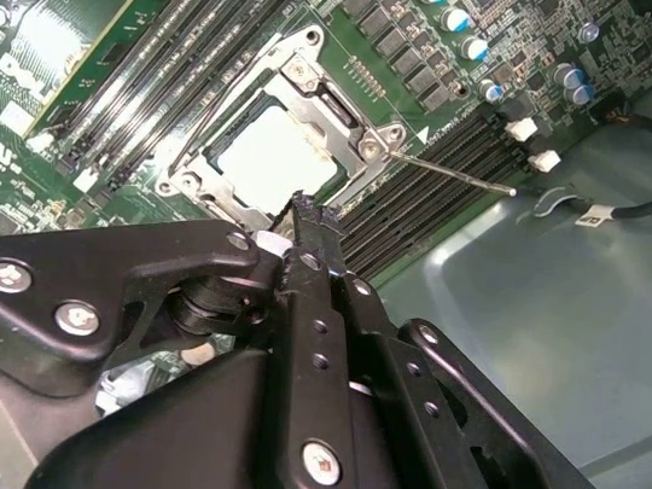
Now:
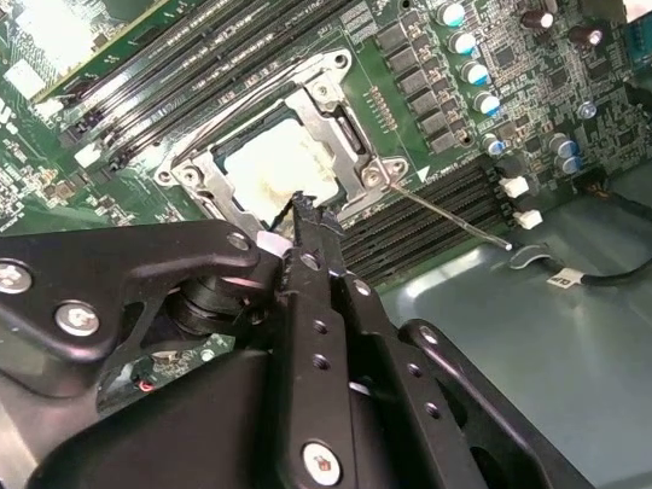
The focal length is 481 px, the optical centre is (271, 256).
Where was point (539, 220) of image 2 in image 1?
[556, 160]
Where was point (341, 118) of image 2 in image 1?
[324, 95]
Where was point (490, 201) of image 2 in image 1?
[501, 150]
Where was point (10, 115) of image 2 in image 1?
[11, 156]
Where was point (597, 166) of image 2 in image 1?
[613, 90]
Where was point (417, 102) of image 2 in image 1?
[399, 62]
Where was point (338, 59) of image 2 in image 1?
[310, 36]
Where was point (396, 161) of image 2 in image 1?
[392, 127]
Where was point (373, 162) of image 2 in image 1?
[368, 133]
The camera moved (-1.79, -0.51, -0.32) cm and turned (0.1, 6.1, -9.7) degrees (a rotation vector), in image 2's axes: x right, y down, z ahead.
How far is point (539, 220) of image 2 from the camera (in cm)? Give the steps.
Match in image 1: (556, 160)
Lens distortion: small
Without the rotation = (556, 160) rotated by (-0.1, -6.1, 9.7) degrees = (502, 209)
Shift in x = 502 - 539 = -37 px
Pixels from centre = 502 - 271 = 231 px
Depth = (focal length * move right - pixels from centre * move ahead) / shift = (481 * (-1.79) - 231 * (-0.32)) / (-37) = (-860.99 - (-73.92)) / (-37) = -787.07 / (-37) = 21.3 cm
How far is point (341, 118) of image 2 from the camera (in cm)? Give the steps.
Match in image 1: (324, 95)
Lens distortion: small
Without the rotation = (324, 95) rotated by (-0.1, -6.1, 9.7) degrees = (299, 104)
Shift in x = 299 - 341 = -42 px
Pixels from centre = 299 - 271 = 28 px
Depth = (focal length * move right - pixels from centre * move ahead) / shift = (481 * (-1.79) - 28 * (-0.32)) / (-42) = (-860.99 - (-8.96)) / (-42) = -852.03 / (-42) = 20.3 cm
